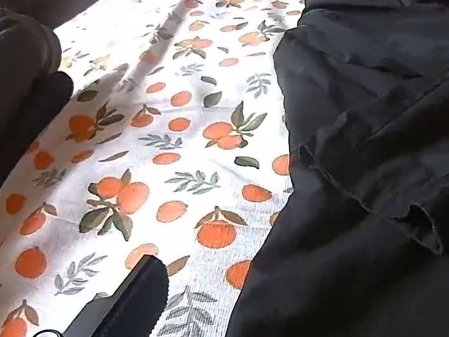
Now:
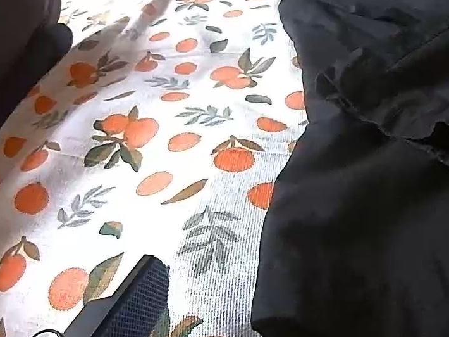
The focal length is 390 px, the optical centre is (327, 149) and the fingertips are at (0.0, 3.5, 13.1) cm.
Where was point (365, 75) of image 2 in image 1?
[347, 145]
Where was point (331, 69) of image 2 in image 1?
[313, 139]
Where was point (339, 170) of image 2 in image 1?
[315, 251]
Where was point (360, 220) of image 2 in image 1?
[325, 313]
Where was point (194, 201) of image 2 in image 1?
[175, 279]
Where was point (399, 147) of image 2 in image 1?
[378, 225]
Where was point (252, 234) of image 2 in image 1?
[225, 318]
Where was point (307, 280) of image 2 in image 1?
out of view
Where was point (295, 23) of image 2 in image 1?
[288, 76]
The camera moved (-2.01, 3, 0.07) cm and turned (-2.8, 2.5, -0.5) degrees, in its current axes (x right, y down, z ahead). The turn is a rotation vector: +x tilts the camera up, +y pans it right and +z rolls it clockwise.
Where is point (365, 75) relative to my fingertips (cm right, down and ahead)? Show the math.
In image 1: (347, 145)
Lens distortion: small
With the camera's turn undone = (347, 145) rotated by (2.8, -2.5, 0.5) degrees = (330, 126)
Disparity in y = 126 - 75 = 51 px
Pixels from centre = 126 - 149 = -23 px
Depth = (focal length × move down - pixels from centre × move ahead) / disparity = (390 × 3 - (-23) × 0.07) / 51 = (1170 - (-1.61)) / 51 = 1171.61 / 51 = 23.0 cm
Right of the camera = (x - centre x) × depth / focal length = (365 - 327) × 23.0 / 390 = 2.2 cm
Down from the camera = (y - centre y) × depth / focal length = (75 - 149) × 23.0 / 390 = -4.4 cm
From the fingertips = (right, down, depth) - fingertips = (2.2, -4.4, 23.0) - (0.0, 3.5, 13.1) = (2.2, -7.9, 9.9) cm
Between the fingers? no
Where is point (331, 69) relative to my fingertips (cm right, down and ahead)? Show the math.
In image 1: (313, 139)
Lens distortion: small
With the camera's turn undone = (313, 139) rotated by (2.8, -2.5, 0.5) degrees = (296, 120)
Disparity in y = 120 - 69 = 51 px
Pixels from centre = 120 - 149 = -29 px
Depth = (focal length × move down - pixels from centre × move ahead) / disparity = (390 × 3 - (-29) × 0.07) / 51 = (1170 - (-2.03)) / 51 = 1172.03 / 51 = 23.0 cm
Right of the camera = (x - centre x) × depth / focal length = (331 - 327) × 23.0 / 390 = 0.2 cm
Down from the camera = (y - centre y) × depth / focal length = (69 - 149) × 23.0 / 390 = -4.7 cm
From the fingertips = (right, down, depth) - fingertips = (0.2, -4.7, 23.0) - (0.0, 3.5, 13.1) = (0.2, -8.2, 9.9) cm
Between the fingers? no
